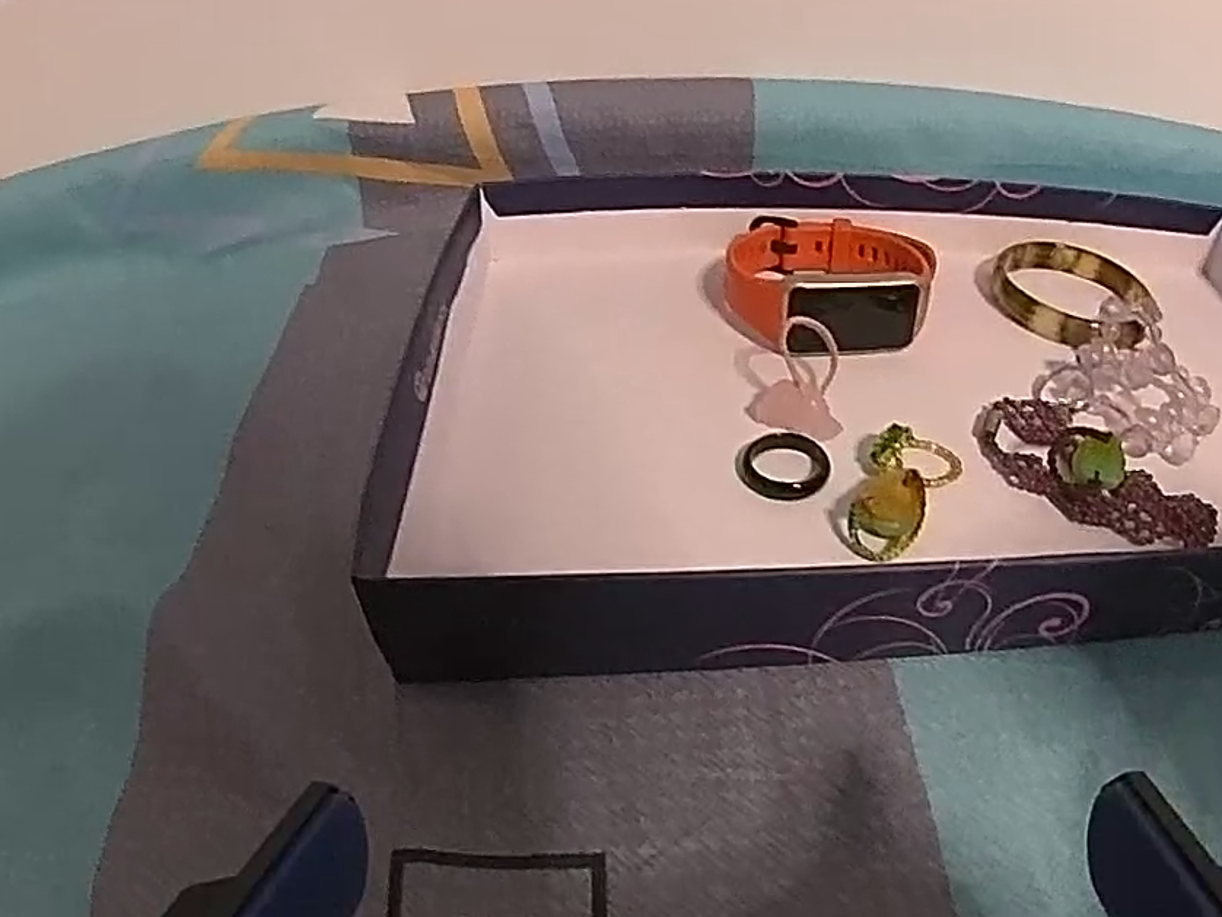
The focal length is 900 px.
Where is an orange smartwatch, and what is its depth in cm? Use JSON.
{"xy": [834, 286], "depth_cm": 25.0}
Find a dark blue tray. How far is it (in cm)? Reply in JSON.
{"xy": [920, 605], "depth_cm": 17.6}
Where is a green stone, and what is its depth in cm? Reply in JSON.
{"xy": [1091, 471], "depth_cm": 22.5}
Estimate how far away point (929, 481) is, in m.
0.226
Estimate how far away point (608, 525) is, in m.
0.213
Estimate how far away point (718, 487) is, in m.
0.224
